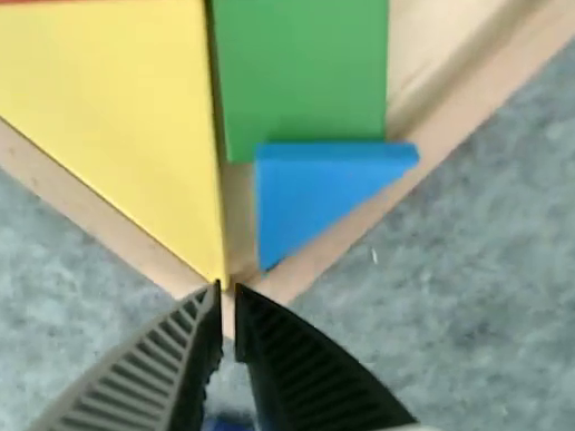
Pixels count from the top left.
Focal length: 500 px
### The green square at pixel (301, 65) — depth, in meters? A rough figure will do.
0.11 m

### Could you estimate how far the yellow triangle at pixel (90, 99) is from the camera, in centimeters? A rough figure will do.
11 cm

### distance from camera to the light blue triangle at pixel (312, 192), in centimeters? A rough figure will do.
12 cm

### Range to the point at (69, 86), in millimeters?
112 mm

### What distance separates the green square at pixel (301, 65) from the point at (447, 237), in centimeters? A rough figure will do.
6 cm

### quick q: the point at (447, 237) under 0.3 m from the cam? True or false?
True

